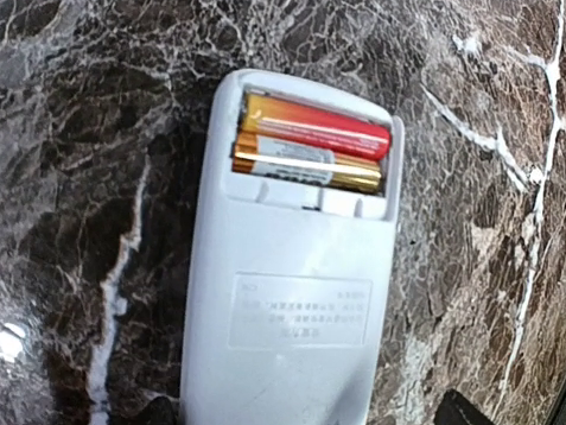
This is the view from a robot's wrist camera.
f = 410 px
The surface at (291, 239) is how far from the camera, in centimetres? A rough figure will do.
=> approximately 9 centimetres
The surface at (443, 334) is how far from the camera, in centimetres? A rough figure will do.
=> approximately 14 centimetres
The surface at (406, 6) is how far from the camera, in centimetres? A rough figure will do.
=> approximately 13 centimetres
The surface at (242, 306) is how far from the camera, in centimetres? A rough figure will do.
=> approximately 9 centimetres
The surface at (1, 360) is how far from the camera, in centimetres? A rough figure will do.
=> approximately 8 centimetres
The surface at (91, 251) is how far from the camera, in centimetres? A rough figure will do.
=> approximately 9 centimetres
